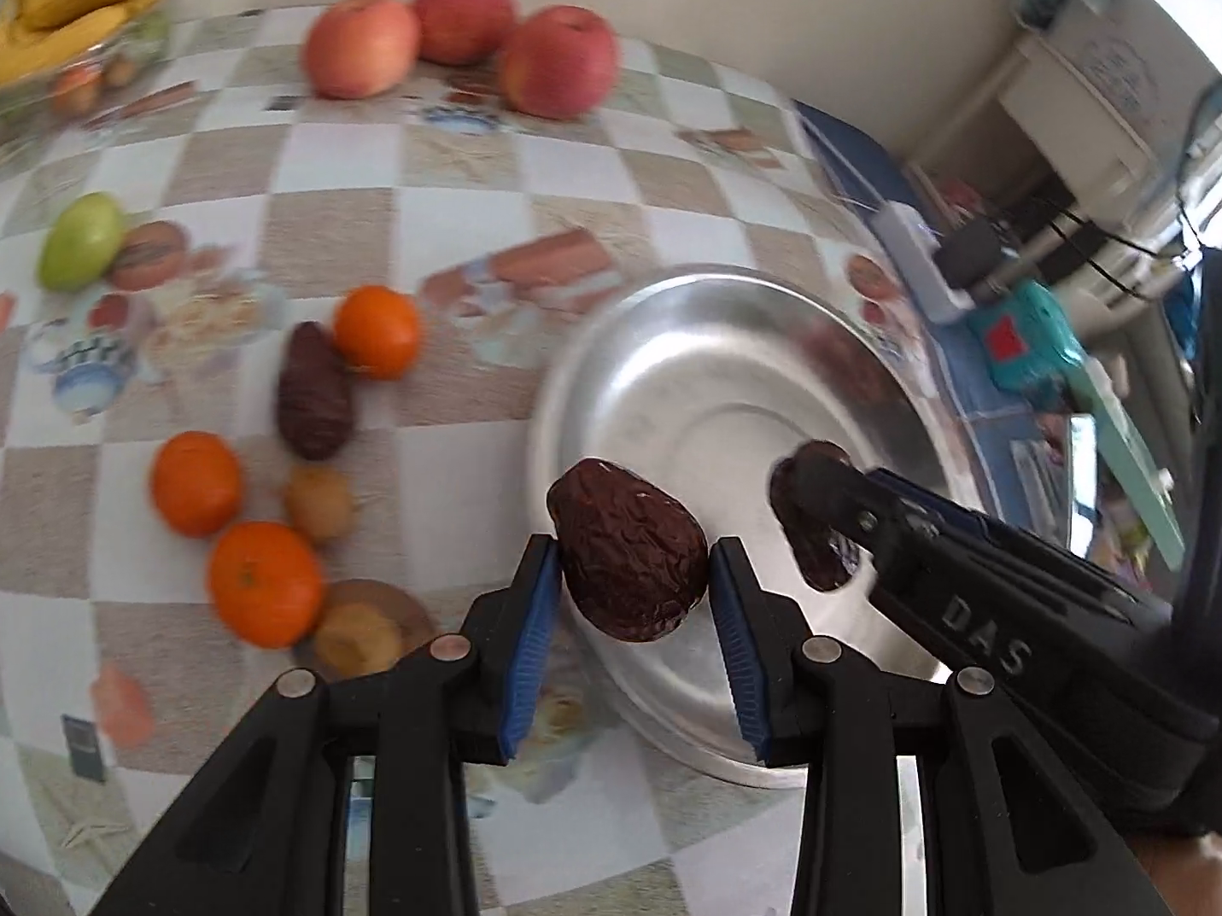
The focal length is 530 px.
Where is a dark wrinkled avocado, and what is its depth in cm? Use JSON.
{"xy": [629, 554], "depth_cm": 11.0}
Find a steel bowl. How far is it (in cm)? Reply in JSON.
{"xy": [621, 358], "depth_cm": 22.7}
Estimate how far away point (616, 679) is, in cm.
14.7
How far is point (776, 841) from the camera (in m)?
0.165
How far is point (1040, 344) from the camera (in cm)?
36.2
